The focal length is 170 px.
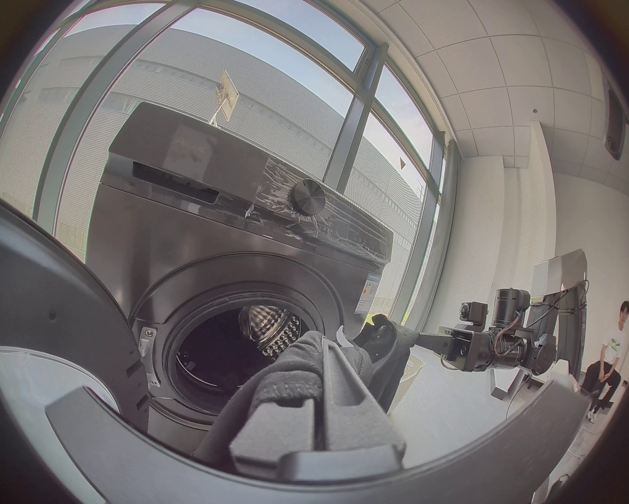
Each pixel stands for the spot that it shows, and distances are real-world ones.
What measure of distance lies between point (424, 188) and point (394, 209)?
33.48 inches

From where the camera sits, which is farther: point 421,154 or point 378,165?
point 421,154

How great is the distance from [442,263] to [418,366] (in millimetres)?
1721

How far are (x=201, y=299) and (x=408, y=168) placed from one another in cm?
201.8

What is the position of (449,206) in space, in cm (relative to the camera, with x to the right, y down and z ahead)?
(179.9, -59.7, 184.9)

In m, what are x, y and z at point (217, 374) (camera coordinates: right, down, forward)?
(-0.233, 0.299, 0.322)

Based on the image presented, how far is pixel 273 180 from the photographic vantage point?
9.05 inches

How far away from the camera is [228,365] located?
1.181ft

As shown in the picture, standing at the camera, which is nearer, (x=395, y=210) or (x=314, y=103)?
(x=314, y=103)

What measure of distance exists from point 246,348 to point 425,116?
288.4cm

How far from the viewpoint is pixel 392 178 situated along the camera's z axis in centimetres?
139.5

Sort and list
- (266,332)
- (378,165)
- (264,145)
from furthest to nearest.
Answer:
1. (378,165)
2. (264,145)
3. (266,332)

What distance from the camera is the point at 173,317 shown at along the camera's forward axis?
0.192 meters

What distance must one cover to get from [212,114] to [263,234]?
2.791 ft

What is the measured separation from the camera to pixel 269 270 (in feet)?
0.860

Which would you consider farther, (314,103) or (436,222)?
(436,222)

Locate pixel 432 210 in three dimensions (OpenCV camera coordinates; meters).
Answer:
(1.519, -0.529, 1.872)

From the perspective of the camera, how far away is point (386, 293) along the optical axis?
1.695 metres

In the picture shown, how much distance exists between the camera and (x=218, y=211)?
7.82 inches

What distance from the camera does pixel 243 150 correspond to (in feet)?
0.664

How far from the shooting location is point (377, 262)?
0.404 metres

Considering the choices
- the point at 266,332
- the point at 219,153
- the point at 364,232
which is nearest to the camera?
the point at 219,153

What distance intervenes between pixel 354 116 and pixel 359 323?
1.245 m
